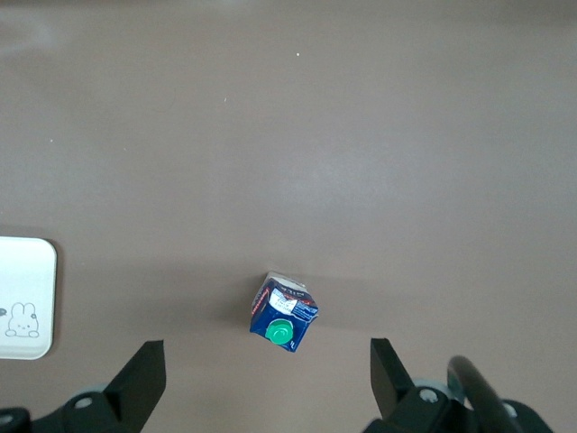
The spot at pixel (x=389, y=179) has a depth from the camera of twenty-five inches.
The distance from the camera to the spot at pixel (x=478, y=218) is twenty-five inches.
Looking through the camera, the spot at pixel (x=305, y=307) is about seventeen inches away.
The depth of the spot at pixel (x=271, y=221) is twenty-five inches.
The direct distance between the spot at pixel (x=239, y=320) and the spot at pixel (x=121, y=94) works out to eighteen inches.
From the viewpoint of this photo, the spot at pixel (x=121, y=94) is twenty-five inches away.
